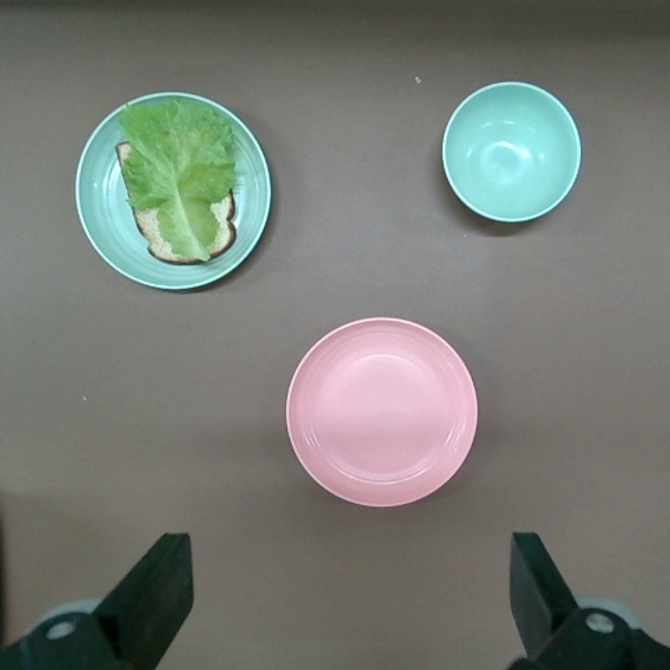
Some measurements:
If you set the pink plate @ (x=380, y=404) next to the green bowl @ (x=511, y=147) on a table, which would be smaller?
the green bowl

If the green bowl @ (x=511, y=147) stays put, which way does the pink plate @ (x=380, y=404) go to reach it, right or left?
right

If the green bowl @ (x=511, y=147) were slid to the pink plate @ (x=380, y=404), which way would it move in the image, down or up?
down

